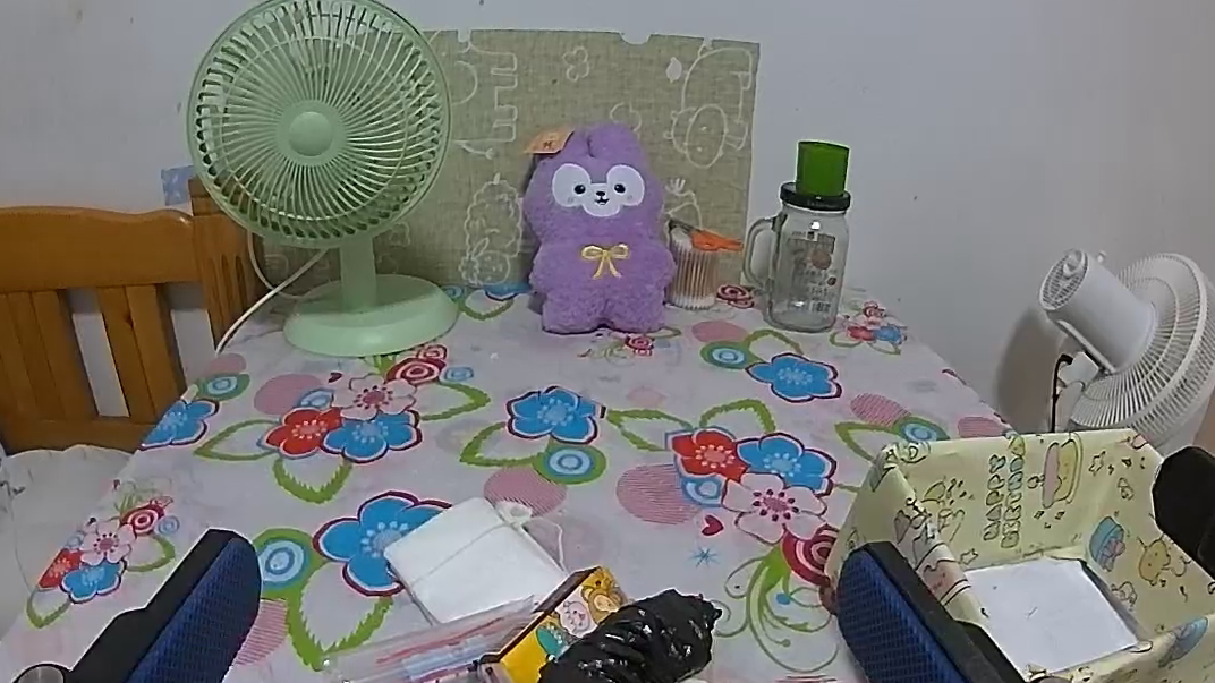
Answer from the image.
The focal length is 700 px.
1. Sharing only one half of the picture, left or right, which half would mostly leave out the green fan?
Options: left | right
right
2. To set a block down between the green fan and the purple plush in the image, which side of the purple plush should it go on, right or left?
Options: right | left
left
